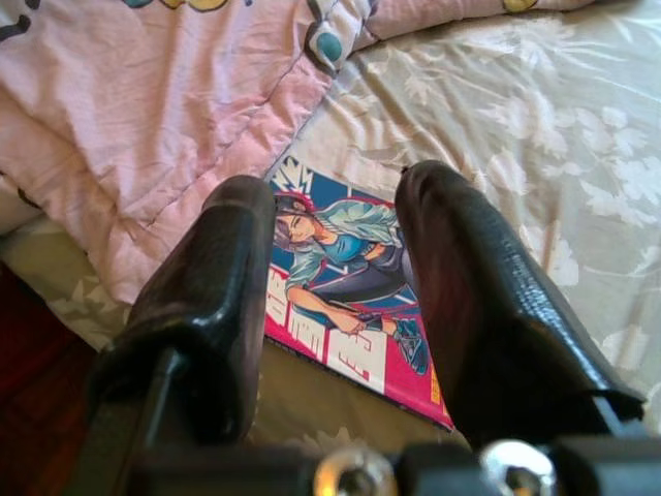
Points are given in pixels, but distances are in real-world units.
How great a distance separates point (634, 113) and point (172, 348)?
22.39 inches

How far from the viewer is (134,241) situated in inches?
12.65

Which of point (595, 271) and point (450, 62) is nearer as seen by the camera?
point (595, 271)

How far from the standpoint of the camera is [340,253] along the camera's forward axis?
0.34m

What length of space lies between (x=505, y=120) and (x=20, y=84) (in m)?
0.46

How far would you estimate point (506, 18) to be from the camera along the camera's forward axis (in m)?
0.53

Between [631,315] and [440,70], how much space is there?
318mm

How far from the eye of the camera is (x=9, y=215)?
0.35 metres

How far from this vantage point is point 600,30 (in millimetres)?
534

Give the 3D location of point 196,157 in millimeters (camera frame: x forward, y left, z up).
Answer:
(356, 113, 76)

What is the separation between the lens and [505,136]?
1.405 feet

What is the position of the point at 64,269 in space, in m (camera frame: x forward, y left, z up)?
(0.359, 0.230, -0.021)

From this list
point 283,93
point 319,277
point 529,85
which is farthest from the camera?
point 529,85

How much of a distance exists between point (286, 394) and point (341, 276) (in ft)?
0.33

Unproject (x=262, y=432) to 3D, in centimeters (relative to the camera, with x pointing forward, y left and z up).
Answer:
(34.7, 5.4, -15.8)

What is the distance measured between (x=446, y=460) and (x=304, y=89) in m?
0.40

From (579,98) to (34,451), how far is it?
1.01 m

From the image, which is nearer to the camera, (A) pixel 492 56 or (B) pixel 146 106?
(B) pixel 146 106

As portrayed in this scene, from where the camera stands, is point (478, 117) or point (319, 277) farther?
point (478, 117)

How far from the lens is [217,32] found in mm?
401

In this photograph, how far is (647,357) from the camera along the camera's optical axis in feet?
1.05

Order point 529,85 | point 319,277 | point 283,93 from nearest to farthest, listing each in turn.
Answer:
1. point 319,277
2. point 283,93
3. point 529,85

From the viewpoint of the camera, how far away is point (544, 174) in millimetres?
407
